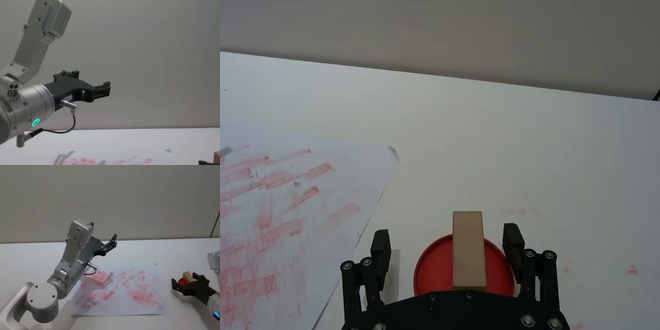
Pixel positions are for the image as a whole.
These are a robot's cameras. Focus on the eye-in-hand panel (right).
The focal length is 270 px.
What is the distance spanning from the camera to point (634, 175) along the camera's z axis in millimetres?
242

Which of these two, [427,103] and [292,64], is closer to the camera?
[427,103]

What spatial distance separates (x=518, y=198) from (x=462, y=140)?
8.2cm

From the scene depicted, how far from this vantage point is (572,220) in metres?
0.210

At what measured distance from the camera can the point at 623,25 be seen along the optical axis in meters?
0.283

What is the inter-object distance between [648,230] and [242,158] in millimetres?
350

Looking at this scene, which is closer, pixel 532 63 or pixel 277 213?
pixel 277 213

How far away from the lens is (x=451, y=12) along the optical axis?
0.997 ft

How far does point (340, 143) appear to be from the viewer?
0.862ft

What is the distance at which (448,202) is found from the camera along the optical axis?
8.64 inches

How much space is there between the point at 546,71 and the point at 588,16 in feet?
0.226

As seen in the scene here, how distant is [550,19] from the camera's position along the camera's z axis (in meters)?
0.290

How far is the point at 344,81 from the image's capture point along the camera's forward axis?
0.335 meters

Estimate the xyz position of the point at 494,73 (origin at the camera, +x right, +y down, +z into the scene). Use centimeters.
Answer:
(6.7, -11.7, 34.3)

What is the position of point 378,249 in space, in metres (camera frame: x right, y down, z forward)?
(-0.036, 0.049, 0.156)

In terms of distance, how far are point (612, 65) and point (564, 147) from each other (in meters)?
0.136

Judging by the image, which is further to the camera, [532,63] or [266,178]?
[532,63]
